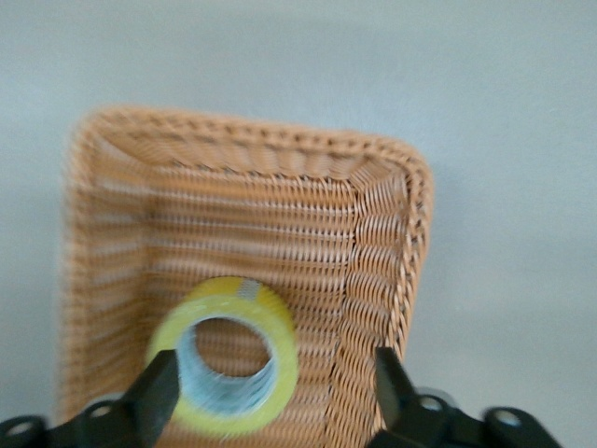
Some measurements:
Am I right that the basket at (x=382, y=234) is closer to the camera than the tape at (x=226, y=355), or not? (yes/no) yes
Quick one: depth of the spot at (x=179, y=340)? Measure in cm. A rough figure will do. Estimated at 29 cm.
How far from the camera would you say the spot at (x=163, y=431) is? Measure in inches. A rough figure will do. The camera is 12 in from the spot at (x=163, y=431).
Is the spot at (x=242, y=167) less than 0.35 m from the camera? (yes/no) yes
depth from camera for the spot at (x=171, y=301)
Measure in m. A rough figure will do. Around 0.30 m.
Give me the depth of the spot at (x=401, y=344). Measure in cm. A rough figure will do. It's roughly 25 cm from the lens.
